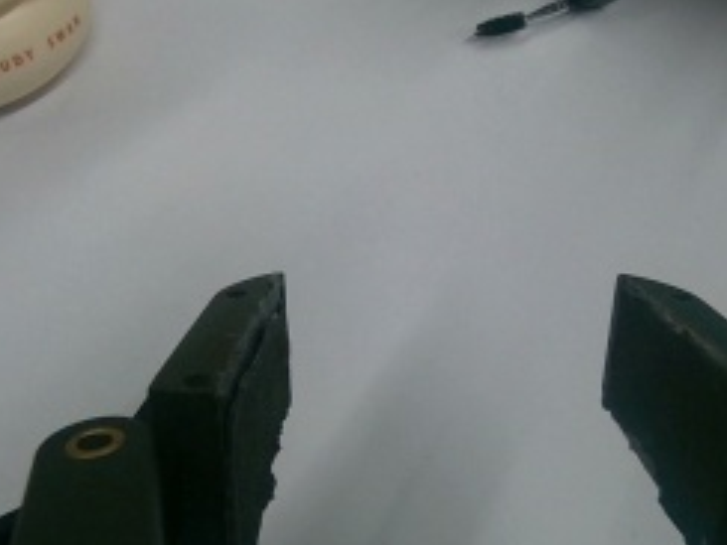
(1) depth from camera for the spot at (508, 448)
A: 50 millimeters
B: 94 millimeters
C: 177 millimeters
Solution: C
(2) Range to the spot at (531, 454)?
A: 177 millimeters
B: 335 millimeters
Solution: A
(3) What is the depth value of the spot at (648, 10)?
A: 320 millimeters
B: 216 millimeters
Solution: A
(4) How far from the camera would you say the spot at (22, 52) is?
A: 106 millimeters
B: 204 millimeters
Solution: B
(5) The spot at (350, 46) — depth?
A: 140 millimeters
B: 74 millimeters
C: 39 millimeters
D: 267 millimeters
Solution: D
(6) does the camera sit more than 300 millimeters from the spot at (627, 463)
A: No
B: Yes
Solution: A
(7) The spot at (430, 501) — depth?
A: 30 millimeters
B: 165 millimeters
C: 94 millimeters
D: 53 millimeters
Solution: B
